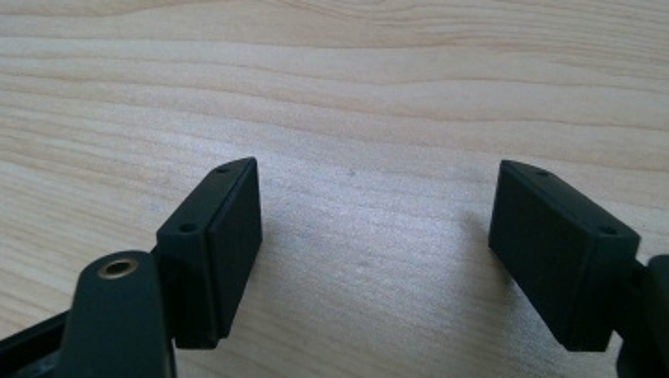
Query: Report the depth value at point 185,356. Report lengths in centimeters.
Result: That's 9.2 cm.
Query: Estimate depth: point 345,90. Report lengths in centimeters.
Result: I'd say 12.8 cm.
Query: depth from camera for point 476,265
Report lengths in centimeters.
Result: It's roughly 10.2 cm from the lens.
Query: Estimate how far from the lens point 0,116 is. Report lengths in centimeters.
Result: It's 12.6 cm away.
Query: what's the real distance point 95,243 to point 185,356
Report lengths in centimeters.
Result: approx 3.9 cm
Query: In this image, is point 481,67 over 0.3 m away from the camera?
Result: No
